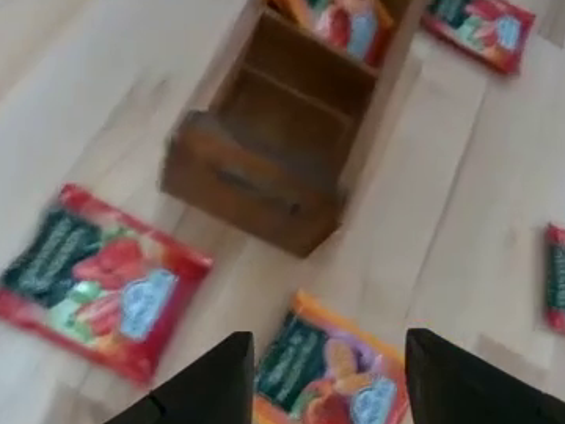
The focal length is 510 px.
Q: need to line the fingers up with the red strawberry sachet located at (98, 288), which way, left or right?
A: left
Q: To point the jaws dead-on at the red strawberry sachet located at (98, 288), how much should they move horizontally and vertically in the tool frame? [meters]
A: left 0.091, down 0.027
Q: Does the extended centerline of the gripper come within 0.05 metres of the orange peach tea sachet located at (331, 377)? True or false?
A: false
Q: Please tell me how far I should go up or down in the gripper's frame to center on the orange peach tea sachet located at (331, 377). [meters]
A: down 0.074
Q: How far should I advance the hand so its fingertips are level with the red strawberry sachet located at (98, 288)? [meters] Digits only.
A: 0.105
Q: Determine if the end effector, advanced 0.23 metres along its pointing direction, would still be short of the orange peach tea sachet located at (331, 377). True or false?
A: false
